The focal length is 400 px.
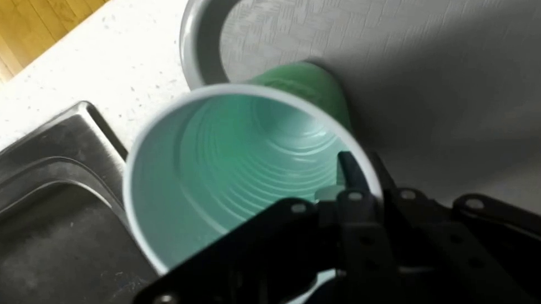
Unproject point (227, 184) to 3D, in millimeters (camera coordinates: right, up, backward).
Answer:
(-22, -16, -207)

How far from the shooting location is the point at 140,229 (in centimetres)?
16.0

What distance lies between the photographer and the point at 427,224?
104 millimetres

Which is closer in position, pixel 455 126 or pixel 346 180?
pixel 346 180

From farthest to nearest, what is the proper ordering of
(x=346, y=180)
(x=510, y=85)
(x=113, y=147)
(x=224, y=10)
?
(x=113, y=147) > (x=224, y=10) > (x=510, y=85) > (x=346, y=180)

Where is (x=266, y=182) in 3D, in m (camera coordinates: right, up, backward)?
(-0.002, -0.017, -0.227)

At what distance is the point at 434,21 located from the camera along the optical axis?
0.703 feet

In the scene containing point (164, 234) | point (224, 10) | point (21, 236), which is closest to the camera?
point (164, 234)

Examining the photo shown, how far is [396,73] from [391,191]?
12.1 centimetres

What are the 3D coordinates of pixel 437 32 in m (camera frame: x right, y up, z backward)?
(0.091, 0.065, -0.216)

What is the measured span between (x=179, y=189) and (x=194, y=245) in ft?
0.083

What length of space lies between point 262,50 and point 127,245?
213 mm

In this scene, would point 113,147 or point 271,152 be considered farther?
point 113,147

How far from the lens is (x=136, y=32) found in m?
0.267

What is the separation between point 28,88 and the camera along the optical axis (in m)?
0.307

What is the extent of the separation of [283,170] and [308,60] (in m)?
0.068

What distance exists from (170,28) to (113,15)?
0.041m

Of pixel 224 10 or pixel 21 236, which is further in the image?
pixel 21 236

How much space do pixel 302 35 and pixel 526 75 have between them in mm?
124

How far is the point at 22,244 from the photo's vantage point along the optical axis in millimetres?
396

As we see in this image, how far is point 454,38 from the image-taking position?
215 mm

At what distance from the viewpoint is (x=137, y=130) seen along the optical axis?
294 mm

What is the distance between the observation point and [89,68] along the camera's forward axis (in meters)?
0.286
